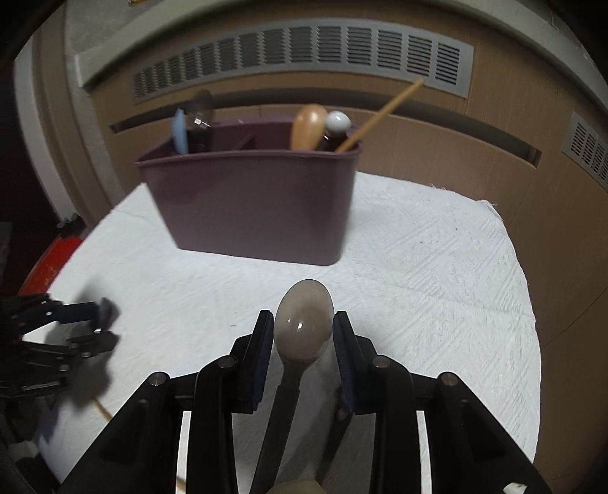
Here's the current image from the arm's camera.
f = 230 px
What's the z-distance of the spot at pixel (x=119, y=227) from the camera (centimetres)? 25.8 centimetres.
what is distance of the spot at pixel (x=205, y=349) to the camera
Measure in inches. 6.0 inches.
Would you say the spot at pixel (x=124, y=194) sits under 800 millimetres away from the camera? Yes.
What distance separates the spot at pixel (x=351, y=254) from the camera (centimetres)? 21.8 centimetres.
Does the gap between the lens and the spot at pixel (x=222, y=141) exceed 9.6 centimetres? Yes.
